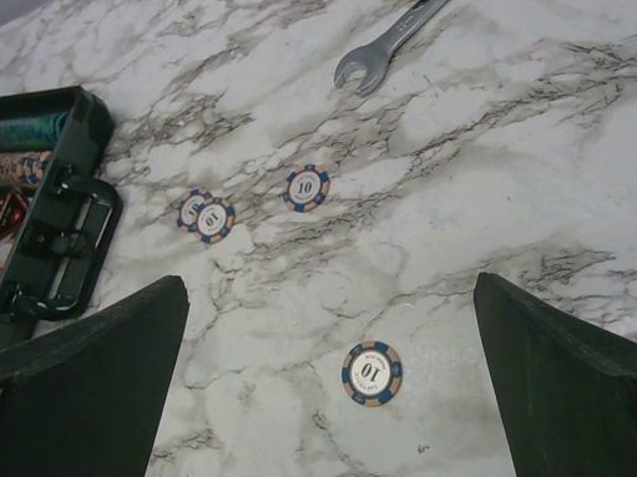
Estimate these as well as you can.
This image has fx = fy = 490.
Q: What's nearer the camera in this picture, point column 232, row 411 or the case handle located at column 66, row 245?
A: point column 232, row 411
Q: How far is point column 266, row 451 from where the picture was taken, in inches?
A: about 12.9 in
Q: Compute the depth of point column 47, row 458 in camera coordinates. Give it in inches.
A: about 3.4 in
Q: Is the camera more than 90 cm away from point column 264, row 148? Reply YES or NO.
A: NO
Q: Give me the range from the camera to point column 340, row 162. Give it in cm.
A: about 37.9 cm
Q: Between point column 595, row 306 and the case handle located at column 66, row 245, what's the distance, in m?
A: about 0.441 m
